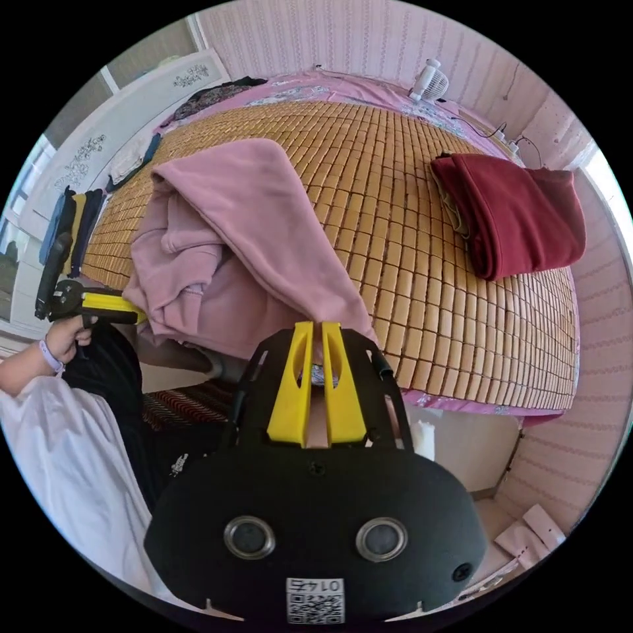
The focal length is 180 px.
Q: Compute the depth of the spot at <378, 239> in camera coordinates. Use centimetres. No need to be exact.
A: 28 centimetres.
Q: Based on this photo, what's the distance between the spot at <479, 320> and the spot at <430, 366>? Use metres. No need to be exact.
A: 0.13 metres.
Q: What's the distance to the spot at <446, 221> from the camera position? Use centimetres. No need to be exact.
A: 28 centimetres.
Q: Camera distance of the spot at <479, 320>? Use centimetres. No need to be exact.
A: 25 centimetres.
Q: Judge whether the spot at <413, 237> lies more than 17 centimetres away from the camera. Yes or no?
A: Yes.
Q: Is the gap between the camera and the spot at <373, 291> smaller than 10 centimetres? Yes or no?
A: No.
